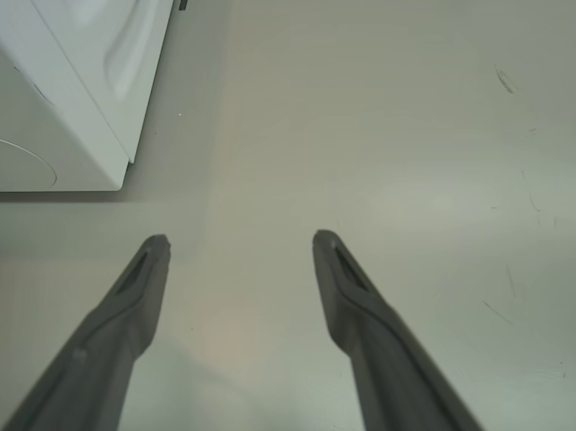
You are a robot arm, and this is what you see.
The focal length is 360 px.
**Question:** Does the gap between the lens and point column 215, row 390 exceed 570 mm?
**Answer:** no

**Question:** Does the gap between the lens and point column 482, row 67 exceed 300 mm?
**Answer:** yes

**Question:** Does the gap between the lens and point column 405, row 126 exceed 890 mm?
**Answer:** no

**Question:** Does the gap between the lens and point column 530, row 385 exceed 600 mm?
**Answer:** no

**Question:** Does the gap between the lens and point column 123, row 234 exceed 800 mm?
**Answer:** no

